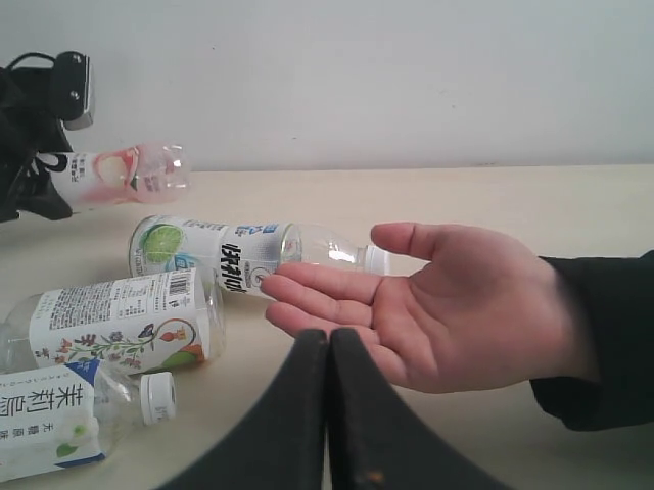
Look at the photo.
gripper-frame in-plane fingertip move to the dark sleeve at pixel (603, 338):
0.12 meters to the right, 0.05 meters down.
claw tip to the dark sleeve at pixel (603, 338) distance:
0.15 meters.
